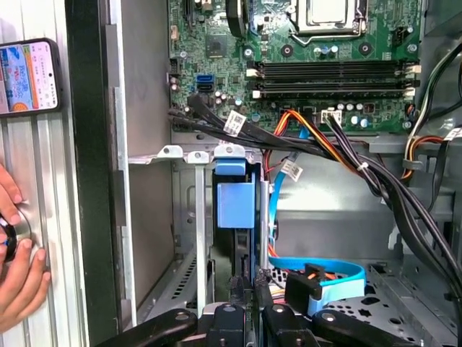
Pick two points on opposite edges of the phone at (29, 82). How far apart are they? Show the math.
True span ≈ 7.6 cm
Endpoints: (28, 41), (30, 111)
Span in pixels = √((30 - 28)² + (111 - 41)²) = 70 px
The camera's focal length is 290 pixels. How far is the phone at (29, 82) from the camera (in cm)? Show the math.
Distance = focal length × true span / span in pixels = 290 × 7.6 / 70 = 31.5 cm
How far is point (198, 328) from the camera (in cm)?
10.6
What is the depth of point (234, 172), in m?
0.159
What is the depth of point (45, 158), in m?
0.342
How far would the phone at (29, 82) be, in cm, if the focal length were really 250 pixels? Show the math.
Distance = focal length × true span / span in pixels = 250 × 7.6 / 70 = 27.1 cm
